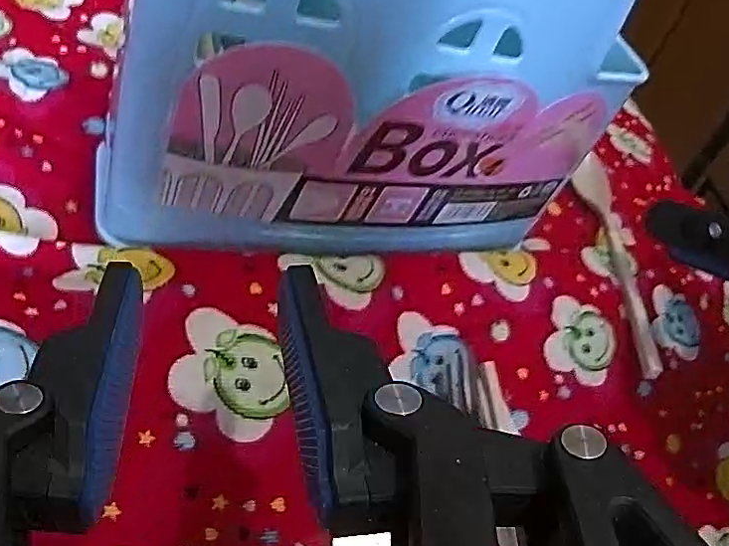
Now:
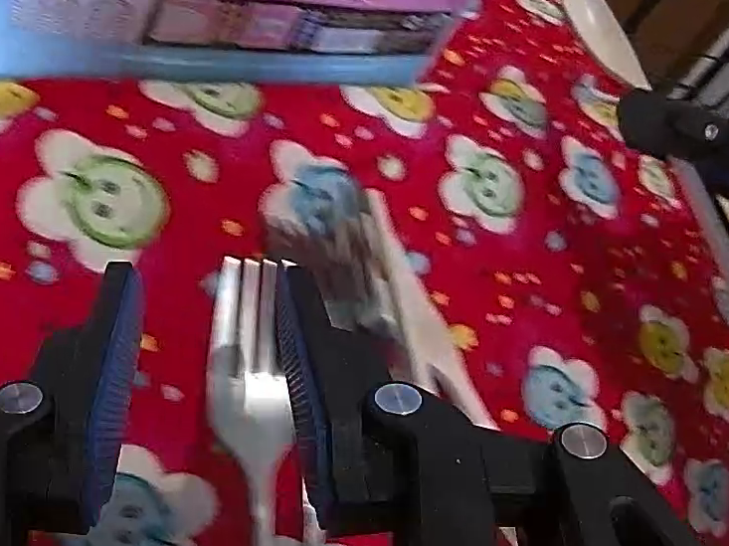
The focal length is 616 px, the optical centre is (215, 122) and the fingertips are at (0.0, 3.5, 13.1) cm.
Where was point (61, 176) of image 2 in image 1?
[203, 352]
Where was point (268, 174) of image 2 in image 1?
[392, 346]
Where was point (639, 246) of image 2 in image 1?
[721, 384]
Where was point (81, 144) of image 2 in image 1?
[221, 321]
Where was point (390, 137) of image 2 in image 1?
[500, 302]
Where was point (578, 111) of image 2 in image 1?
[667, 256]
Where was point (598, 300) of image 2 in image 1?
[679, 442]
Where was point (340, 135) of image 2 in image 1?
[457, 304]
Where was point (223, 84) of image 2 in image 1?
[351, 257]
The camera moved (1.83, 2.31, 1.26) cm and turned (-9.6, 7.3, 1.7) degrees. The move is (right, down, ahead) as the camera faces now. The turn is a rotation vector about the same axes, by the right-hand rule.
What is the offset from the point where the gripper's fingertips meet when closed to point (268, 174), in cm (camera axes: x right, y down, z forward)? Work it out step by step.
Same point in image 1: (392, 346)
Lens distortion: too large to triangulate
Depth ≈ 19.2 cm
Right of the camera = (x - centre x) * depth / focal length = (268 - 215) * 19.2 / 616 = 1.7 cm
Down from the camera = (y - centre y) * depth / focal length = (174 - 122) * 19.2 / 616 = 1.6 cm
Offset = (right, down, depth) - fingertips = (1.7, 1.6, 19.2) - (0.0, 3.5, 13.1) = (1.7, -1.9, 6.1) cm
Is that point where the fingertips would close? no
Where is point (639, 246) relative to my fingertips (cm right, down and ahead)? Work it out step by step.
Same point in image 1: (721, 384)
Lens distortion: too large to triangulate
Depth ≈ 22.9 cm
Right of the camera ≈ 19.4 cm
Down from the camera ≈ 5.7 cm
Offset = (right, down, depth) - fingertips = (19.4, 5.7, 22.9) - (0.0, 3.5, 13.1) = (19.4, 2.2, 9.8) cm
Is that point where the fingertips would close? no
